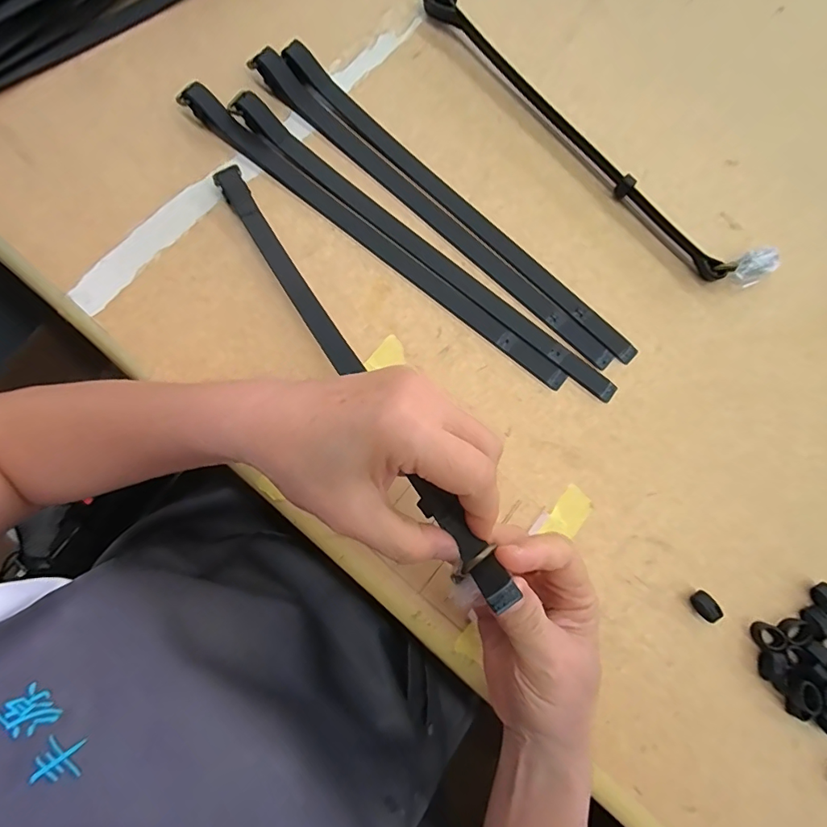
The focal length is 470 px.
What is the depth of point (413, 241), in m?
0.368
